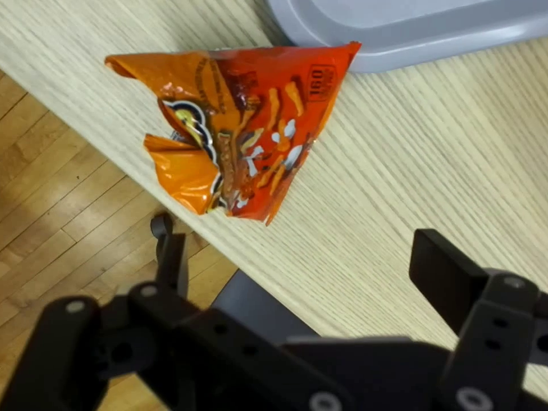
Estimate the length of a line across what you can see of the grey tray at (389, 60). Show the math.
Physical size ≈ 12.8 cm
Edge pixels: (286, 36), (542, 36)
Size in pixels = 542 - 286 = 256 px
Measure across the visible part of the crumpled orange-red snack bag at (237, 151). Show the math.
Physical size ≈ 8.5 cm
Edge pixels: (232, 50), (241, 218)
Size in pixels = √((241 - 232)² + (218 - 50)²) = 168 px
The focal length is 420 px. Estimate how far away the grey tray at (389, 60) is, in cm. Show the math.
Depth = focal length × physical size / size in pixels = 420 × 12.8 / 256 = 21.0 cm
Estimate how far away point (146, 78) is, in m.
0.174
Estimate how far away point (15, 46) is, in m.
0.230
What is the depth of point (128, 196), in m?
1.098
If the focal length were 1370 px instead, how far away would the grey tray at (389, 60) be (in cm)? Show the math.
Depth = focal length × physical size / size in pixels = 1370 × 12.8 / 256 = 68.5 cm
